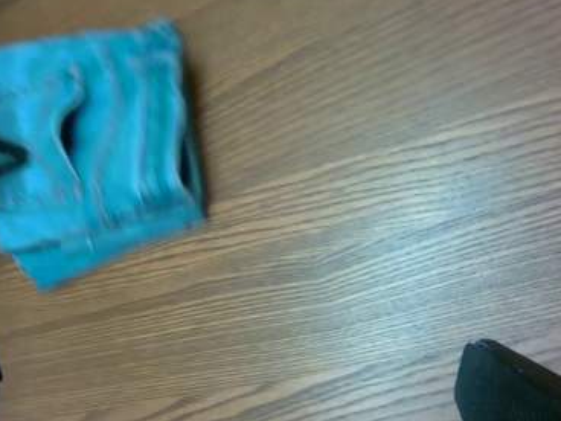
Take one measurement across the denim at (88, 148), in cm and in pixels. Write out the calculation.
True size ≈ 21.8 cm
Edges: (68, 37), (108, 259)
Size in the image = √((108 − 68)² + (259 − 37)²) = 226 px
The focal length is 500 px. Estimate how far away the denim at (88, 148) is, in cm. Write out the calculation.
Distance from the camera = focal length × true size / size in the image = 500 × 21.8 / 226 = 48.2 cm
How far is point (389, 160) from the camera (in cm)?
40.1
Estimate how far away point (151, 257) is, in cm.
47.4
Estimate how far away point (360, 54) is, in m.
0.437
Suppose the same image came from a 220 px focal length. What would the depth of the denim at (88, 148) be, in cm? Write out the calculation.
Distance from the camera = focal length × true size / size in the image = 220 × 21.8 / 226 = 21.2 cm
